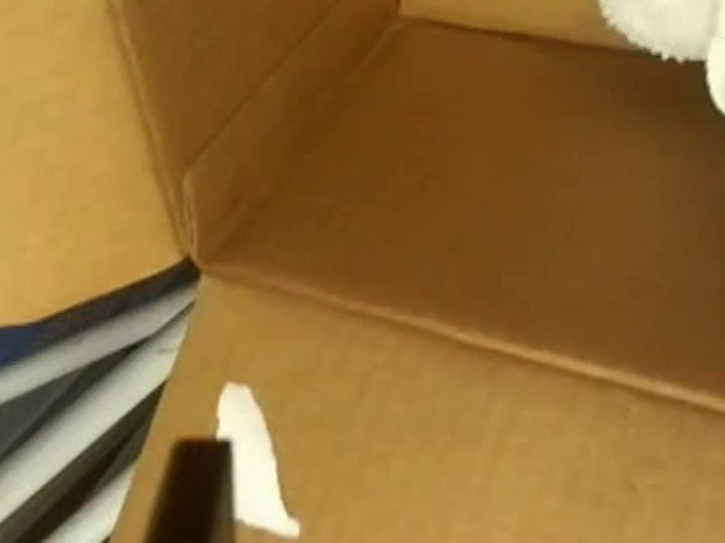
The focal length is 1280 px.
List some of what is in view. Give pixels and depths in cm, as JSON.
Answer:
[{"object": "box", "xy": [701, 215], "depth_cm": 43.6}]

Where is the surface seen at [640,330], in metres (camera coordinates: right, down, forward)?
(0.086, 0.019, 0.399)

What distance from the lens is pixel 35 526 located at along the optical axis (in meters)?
1.056

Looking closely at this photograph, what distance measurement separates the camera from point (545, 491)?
15.25 inches

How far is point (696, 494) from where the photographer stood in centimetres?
37.4

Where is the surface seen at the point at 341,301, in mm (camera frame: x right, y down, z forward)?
(-7, 10, 420)

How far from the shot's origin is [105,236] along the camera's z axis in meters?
0.416

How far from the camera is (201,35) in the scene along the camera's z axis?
1.358 feet

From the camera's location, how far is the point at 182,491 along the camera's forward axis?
5.49 inches

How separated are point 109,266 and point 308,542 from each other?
11.2cm

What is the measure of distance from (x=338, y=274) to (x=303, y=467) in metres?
0.065

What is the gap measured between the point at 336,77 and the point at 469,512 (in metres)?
0.193

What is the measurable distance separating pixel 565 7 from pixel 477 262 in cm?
13.5

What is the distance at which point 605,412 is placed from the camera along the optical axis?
0.387 meters

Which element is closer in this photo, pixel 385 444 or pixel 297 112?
pixel 385 444

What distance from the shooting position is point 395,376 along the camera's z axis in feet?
1.342

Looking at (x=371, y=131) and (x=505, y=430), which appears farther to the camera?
(x=371, y=131)

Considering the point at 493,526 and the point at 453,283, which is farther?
the point at 453,283
